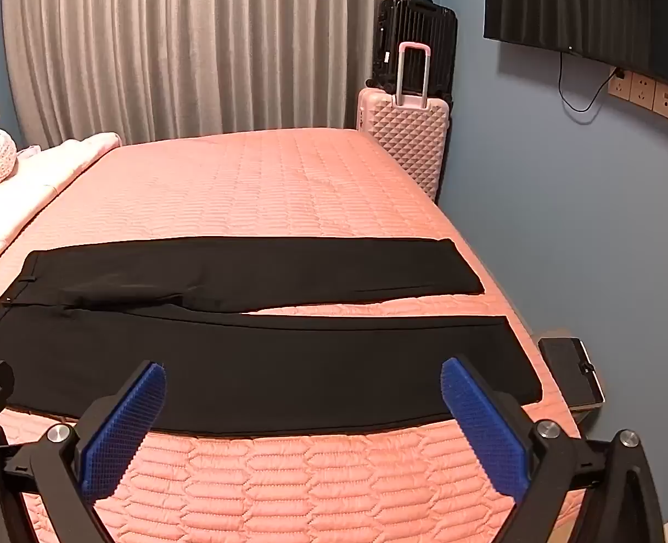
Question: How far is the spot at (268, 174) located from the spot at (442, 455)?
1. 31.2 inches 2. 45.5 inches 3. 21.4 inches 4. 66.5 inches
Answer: 1

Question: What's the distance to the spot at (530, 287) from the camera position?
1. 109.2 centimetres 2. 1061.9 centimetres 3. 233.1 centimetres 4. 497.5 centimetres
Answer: 1

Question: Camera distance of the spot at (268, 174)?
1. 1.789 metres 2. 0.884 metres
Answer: 2

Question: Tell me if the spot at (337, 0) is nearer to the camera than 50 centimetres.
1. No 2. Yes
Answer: 1

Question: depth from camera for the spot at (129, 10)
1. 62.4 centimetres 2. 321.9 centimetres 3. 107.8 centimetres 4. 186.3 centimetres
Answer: 3

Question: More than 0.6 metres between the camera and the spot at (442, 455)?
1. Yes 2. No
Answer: 2

